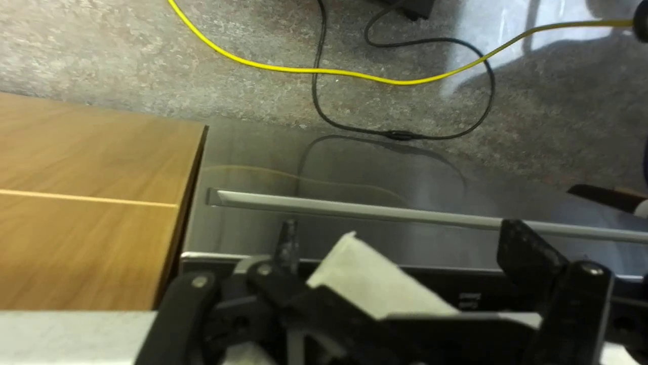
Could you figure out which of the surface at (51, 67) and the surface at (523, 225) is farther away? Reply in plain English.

Between the surface at (523, 225) and the surface at (51, 67), the one that lies farther from the camera is the surface at (51, 67).

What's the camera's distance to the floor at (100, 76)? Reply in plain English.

Measured from the camera, the floor at (100, 76) is 82.4 cm away.

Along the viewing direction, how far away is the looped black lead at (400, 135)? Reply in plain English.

The camera is separated from the looped black lead at (400, 135) by 102.4 cm.

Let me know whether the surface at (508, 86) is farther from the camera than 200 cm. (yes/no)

No

